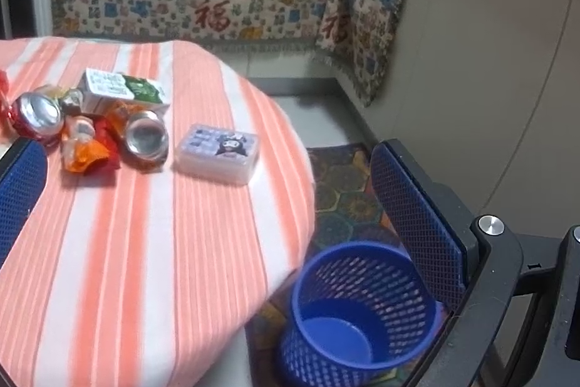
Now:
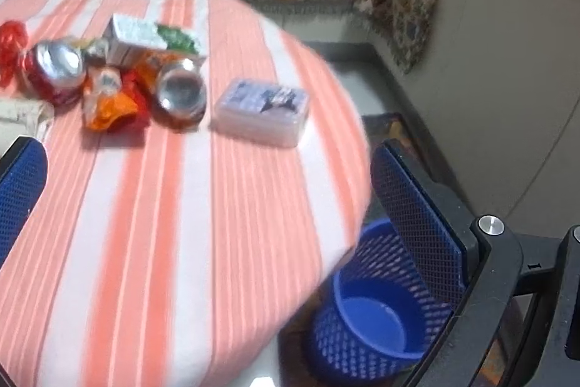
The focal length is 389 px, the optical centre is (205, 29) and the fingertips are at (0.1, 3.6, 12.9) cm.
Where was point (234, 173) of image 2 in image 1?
[193, 207]
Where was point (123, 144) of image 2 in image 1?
[98, 184]
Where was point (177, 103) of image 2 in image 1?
[143, 148]
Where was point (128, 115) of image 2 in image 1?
[101, 159]
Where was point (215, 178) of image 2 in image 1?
[177, 212]
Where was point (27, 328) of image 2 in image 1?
[24, 336]
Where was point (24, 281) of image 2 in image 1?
[20, 295]
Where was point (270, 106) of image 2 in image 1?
[224, 150]
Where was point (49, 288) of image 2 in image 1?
[40, 301]
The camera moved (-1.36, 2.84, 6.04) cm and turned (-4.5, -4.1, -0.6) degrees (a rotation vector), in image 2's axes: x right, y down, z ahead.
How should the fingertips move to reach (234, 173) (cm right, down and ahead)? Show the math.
In image 1: (193, 207)
Lens distortion: too large to triangulate
Depth ≈ 34.0 cm
Right of the camera ≈ 2.7 cm
Down from the camera ≈ 13.2 cm
From the fingertips = (right, down, depth) − fingertips = (2.7, 13.2, 34.0) − (0.1, 3.6, 12.9) = (2.6, 9.6, 21.1) cm
Would closing now pinch that exact spot? no
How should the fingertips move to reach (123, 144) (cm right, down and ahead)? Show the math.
In image 1: (98, 184)
Lens distortion: too large to triangulate
Depth ≈ 36.7 cm
Right of the camera ≈ -8.1 cm
Down from the camera ≈ 11.3 cm
From the fingertips = (right, down, depth) − fingertips = (-8.1, 11.3, 36.7) − (0.1, 3.6, 12.9) = (-8.2, 7.7, 23.8) cm
Would closing now pinch that exact spot? no
